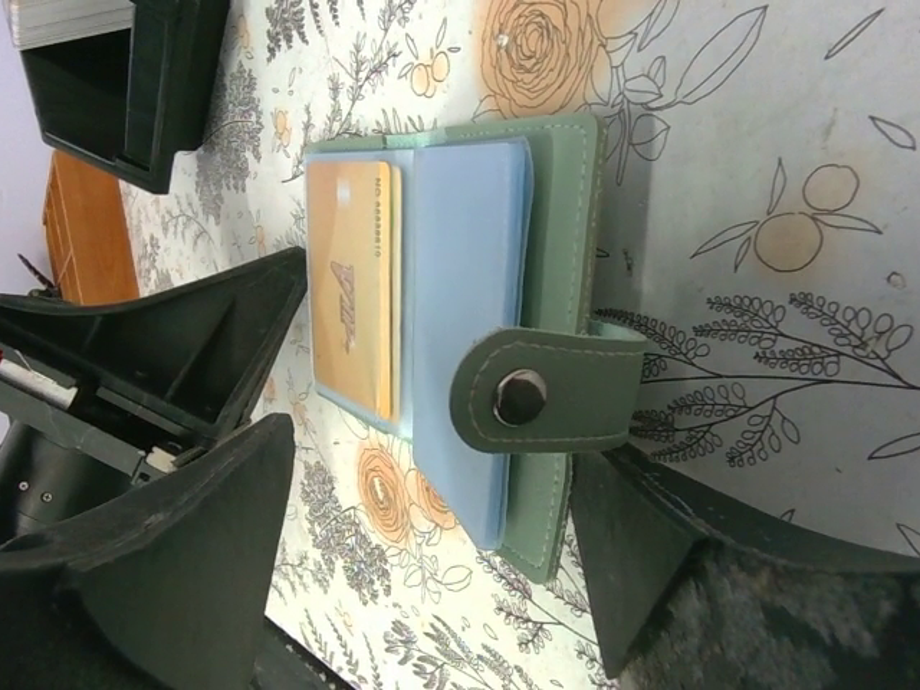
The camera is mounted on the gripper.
To tow the black box at (161,86) closer to the centre of the photo, which side of it should the rope be tied to, right or left?

right

If only the right half of the picture were blacked out, would the black box at (161,86) be mostly blacked out too?

no

